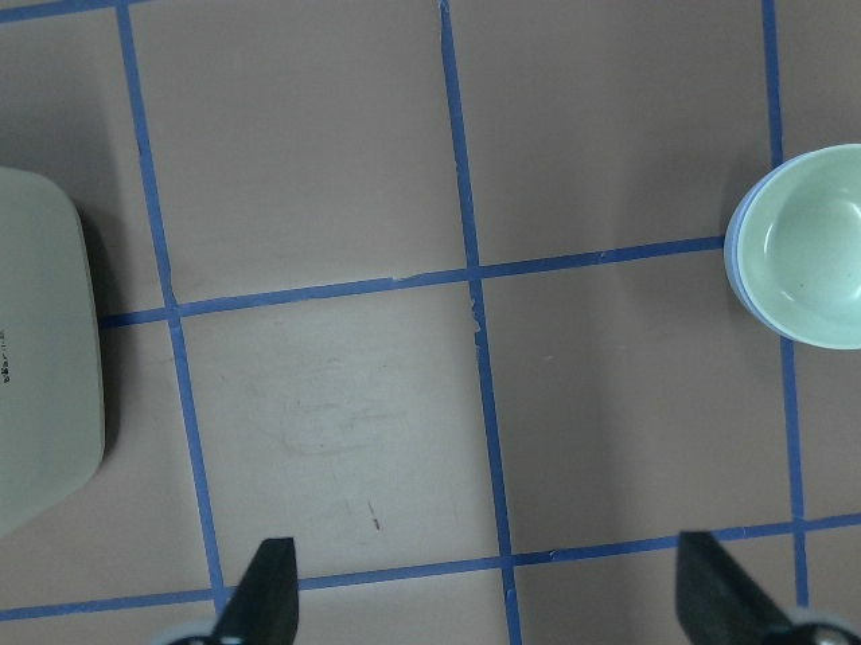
* **wrist-cam gripper alignment to the green bowl located at 810,242:** 10.9 inches right; 3.3 inches up
* **forward TCP travel left to the green bowl located at 810,242:** 13.2 inches
